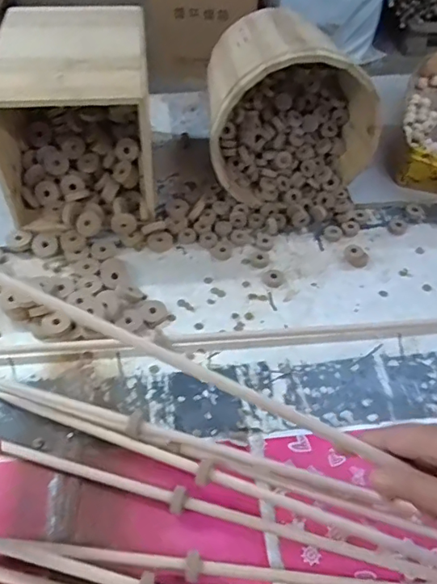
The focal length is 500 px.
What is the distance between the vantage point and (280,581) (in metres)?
0.42

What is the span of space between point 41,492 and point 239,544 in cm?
19.8

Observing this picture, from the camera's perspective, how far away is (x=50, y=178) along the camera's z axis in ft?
2.39

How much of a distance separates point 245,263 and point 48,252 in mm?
273

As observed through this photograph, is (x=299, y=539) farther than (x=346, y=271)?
No

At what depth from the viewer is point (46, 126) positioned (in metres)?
0.72

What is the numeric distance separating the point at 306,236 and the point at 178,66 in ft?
5.80

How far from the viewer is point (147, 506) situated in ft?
1.57

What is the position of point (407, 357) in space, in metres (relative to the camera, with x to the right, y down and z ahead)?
(0.222, 0.077, 0.593)

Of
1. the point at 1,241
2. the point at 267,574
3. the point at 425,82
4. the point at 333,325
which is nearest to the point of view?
the point at 267,574

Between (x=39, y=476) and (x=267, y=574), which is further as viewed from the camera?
(x=39, y=476)

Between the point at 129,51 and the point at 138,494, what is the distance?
1.773 feet

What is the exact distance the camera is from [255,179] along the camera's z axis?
0.76 meters

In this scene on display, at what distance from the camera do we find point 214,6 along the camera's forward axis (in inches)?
79.42

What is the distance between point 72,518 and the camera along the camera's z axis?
46.3cm

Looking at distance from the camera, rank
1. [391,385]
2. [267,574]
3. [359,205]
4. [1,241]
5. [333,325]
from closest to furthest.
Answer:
[267,574] → [391,385] → [333,325] → [1,241] → [359,205]

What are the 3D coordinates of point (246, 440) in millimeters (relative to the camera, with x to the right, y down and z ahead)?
(29, 155, 518)

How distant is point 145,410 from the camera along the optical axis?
54.4cm

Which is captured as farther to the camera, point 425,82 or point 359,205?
point 425,82

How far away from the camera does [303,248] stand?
718 mm

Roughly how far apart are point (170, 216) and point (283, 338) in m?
0.26

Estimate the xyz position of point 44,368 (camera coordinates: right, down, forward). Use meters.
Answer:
(-0.203, 0.090, 0.574)

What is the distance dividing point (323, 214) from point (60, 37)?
43.7 cm
